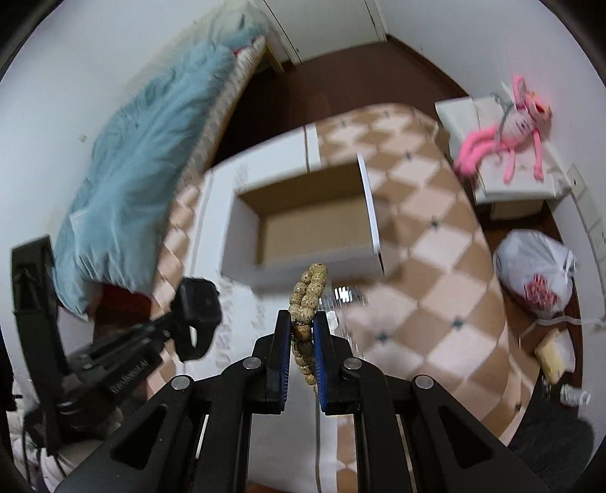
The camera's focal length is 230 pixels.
camera range to the surface at (400, 394) = 0.065 m
depth reading for the surface at (326, 64) = 1.440 m
the surface at (237, 205) camera range = 0.312 m
distance camera to the surface at (293, 255) = 0.314 m
distance camera to the surface at (330, 69) = 1.369 m
straight-line distance the surface at (237, 205) to the surface at (293, 255) = 0.106 m
